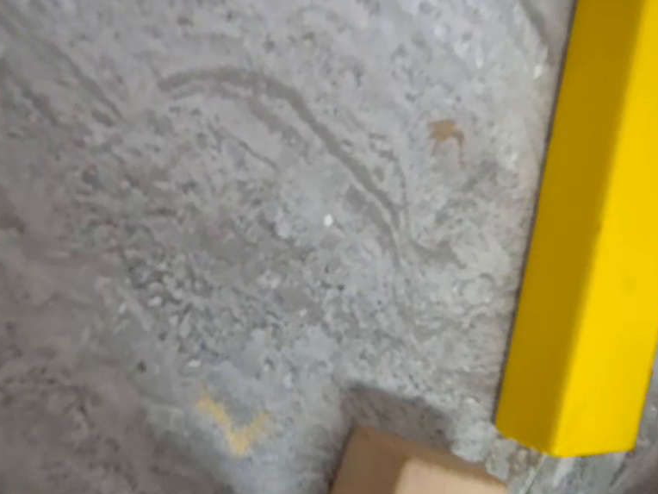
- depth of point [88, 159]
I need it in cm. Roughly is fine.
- It's 7 cm away.
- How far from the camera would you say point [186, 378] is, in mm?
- Roughly 84 mm from the viewpoint.
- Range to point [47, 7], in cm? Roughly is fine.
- Close to 7 cm.
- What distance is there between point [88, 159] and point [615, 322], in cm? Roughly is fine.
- Around 10 cm, point to point.
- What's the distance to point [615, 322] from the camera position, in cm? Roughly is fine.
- It's about 12 cm away.
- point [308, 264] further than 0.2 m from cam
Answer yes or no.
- no
